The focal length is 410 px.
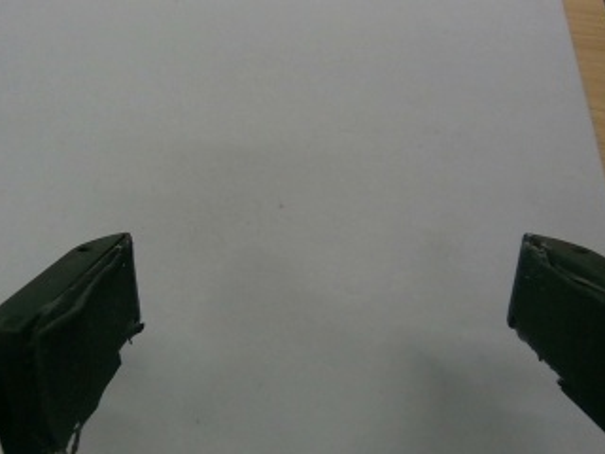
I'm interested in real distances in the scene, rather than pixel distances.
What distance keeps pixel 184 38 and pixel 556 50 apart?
18.0 centimetres

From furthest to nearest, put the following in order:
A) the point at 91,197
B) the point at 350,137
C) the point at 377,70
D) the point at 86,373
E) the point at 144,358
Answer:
1. the point at 377,70
2. the point at 350,137
3. the point at 91,197
4. the point at 144,358
5. the point at 86,373

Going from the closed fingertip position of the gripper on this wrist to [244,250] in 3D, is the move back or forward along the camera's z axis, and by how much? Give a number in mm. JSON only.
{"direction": "forward", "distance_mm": 21}

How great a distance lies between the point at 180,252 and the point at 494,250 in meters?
0.104

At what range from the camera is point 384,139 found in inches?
6.45

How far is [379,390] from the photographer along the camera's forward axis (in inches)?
4.47

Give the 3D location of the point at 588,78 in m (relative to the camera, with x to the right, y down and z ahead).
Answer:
(0.145, -0.075, 0.212)

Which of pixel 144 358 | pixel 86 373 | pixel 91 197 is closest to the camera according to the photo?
pixel 86 373

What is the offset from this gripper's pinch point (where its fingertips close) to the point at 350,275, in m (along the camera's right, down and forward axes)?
(0.011, 0.009, 0.019)

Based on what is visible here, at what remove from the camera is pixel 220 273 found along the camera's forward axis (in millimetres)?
128

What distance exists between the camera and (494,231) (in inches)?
5.68

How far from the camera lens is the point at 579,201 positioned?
0.506ft

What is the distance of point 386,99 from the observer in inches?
6.94

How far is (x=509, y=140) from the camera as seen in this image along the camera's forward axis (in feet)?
0.552

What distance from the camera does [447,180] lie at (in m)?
0.155

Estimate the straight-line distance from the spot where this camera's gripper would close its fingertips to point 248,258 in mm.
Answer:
29

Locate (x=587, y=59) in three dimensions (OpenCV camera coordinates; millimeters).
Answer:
(150, -89, 222)

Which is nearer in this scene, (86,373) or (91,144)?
(86,373)

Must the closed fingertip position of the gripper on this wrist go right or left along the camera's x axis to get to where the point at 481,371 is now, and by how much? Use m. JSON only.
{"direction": "right", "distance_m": 0.046}

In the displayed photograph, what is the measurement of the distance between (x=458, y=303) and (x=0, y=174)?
163 millimetres

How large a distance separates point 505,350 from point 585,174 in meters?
0.084

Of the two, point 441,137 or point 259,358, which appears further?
point 441,137

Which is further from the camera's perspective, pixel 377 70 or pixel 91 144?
pixel 377 70

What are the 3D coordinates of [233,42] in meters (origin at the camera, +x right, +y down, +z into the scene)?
(-0.032, -0.086, 0.190)

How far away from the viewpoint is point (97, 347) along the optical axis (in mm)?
70

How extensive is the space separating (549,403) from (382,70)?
14.2 cm

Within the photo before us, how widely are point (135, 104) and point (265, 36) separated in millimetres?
71
